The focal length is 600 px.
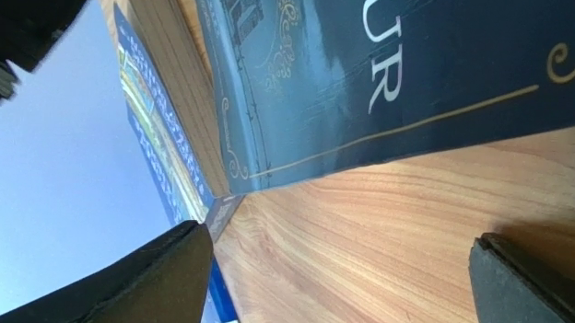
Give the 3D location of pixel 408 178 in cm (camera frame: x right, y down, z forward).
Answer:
(3.6, 0.5, 17.3)

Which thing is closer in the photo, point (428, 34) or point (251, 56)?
point (428, 34)

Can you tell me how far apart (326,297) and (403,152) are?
0.611ft

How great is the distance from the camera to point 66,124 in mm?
768

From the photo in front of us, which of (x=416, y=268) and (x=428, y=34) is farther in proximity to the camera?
(x=416, y=268)

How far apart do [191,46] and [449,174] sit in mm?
235

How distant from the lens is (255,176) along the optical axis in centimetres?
21.6

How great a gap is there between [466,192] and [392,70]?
5.1cm

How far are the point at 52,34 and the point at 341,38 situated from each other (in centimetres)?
11.7

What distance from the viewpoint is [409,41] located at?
0.344 ft

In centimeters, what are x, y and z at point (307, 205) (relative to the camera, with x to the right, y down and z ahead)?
(0.9, 2.0, 26.4)

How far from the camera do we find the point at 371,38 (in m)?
0.12

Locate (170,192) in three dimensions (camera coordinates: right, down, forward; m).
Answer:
(-0.091, 0.025, 0.479)

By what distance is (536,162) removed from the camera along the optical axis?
0.12 meters

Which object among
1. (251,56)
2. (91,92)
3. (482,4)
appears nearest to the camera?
(482,4)

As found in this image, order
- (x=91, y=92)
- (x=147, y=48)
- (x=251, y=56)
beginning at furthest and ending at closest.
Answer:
(x=91, y=92) → (x=147, y=48) → (x=251, y=56)

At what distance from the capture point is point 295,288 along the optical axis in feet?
1.08

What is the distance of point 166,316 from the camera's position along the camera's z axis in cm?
11.9

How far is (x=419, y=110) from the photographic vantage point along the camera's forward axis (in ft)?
0.34

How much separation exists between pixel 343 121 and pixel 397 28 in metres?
0.03

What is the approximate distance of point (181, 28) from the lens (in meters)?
0.36

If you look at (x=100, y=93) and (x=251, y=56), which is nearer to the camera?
(x=251, y=56)

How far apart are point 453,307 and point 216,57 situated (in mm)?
132
